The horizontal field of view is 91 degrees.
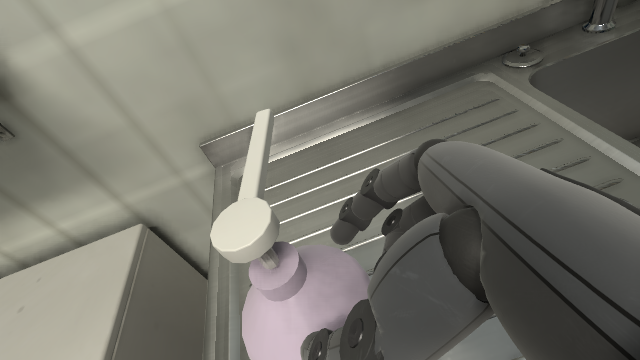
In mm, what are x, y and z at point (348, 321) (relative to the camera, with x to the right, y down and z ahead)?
(10, 50, 112)

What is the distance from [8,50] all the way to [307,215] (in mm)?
505

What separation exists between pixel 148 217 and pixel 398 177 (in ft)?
2.350

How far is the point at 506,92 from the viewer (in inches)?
21.55

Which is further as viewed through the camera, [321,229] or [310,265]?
[321,229]

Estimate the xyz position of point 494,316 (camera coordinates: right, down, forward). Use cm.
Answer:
(17.5, 13.7, 31.4)

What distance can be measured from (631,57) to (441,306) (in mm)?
788

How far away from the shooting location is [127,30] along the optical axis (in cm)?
47.7

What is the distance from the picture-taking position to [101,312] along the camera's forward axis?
0.536 meters

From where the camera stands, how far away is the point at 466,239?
0.078 m

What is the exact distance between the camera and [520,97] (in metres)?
0.525

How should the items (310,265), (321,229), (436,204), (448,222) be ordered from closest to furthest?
(448,222) < (436,204) < (310,265) < (321,229)

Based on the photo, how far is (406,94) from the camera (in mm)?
625

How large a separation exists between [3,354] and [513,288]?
801 mm

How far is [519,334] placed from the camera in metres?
0.061

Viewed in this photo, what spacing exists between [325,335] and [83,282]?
0.673 meters

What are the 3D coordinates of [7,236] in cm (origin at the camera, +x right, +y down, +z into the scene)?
(-66.6, 12.0, 66.7)

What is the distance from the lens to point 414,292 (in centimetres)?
8.3

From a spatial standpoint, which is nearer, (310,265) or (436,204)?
(436,204)

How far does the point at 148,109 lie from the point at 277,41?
26.0 cm

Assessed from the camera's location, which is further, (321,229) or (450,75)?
(450,75)

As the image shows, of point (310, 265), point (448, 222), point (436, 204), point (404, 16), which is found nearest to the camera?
point (448, 222)

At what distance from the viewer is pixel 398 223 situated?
166mm
